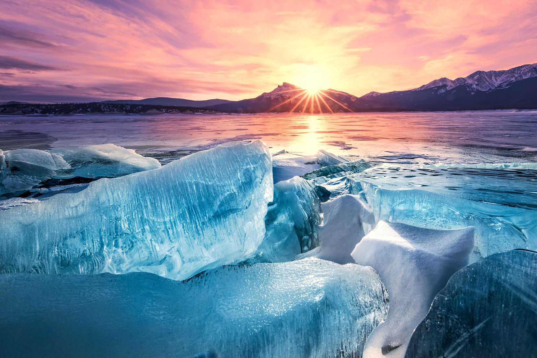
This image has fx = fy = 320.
[INFO] the large ice block at (x=103, y=161) distance to camera: 8.5 ft
[INFO] the snow-covered ice at (x=342, y=228) distance to camera: 4.9 ft
